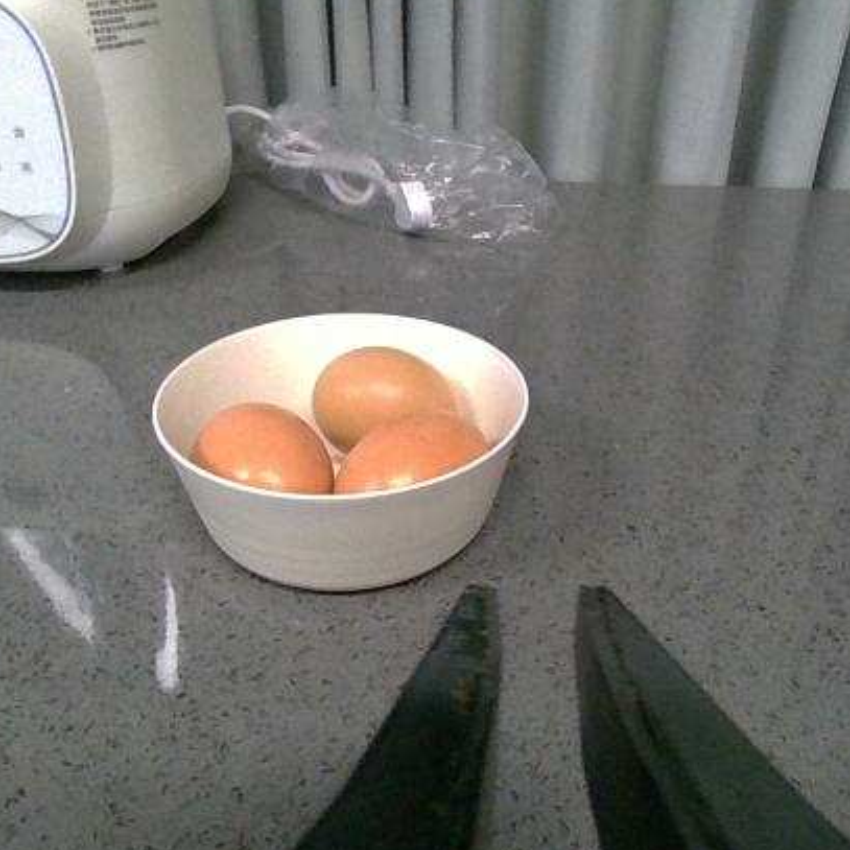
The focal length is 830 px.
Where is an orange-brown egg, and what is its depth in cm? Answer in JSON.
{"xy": [255, 443], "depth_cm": 24.9}
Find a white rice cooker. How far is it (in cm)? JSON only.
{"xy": [1, 103], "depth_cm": 38.7}
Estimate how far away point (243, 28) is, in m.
0.626
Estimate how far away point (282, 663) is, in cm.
23.0
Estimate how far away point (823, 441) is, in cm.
33.6
